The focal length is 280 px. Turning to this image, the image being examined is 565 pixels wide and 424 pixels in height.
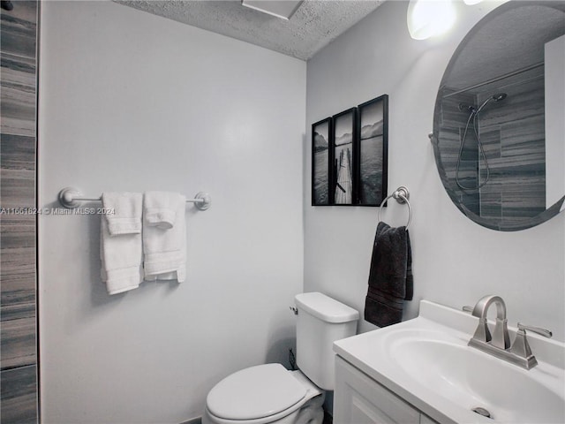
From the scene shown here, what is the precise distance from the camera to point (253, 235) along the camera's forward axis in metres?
1.77

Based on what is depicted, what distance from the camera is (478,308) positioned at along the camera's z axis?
78 cm

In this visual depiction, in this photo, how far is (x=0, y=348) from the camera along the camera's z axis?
1150mm

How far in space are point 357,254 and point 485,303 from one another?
73cm

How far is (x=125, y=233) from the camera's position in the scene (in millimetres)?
1327

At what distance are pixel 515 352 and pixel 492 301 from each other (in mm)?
170

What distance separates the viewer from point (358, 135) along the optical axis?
148cm

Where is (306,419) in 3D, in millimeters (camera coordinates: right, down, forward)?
(122, 1037, 1399)

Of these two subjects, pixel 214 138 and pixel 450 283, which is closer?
pixel 450 283

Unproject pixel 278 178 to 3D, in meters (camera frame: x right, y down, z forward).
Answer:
(-0.03, -0.22, 1.86)

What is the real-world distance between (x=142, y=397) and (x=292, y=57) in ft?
7.21

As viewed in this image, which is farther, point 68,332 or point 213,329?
point 213,329

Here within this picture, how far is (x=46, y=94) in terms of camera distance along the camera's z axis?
1266mm

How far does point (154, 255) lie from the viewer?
140 cm

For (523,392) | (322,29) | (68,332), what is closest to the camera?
(523,392)

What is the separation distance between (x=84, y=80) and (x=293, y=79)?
1190 mm

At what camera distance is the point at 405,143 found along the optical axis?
1.24 m

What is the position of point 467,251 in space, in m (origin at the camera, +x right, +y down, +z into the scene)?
(0.67, 0.14, 1.01)

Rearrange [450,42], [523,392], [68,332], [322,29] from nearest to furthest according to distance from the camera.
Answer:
[523,392], [450,42], [68,332], [322,29]

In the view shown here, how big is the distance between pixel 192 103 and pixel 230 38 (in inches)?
19.0

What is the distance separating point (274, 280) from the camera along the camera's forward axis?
1.85 metres

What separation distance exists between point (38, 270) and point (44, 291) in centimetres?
10

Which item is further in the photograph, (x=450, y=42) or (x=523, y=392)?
(x=450, y=42)
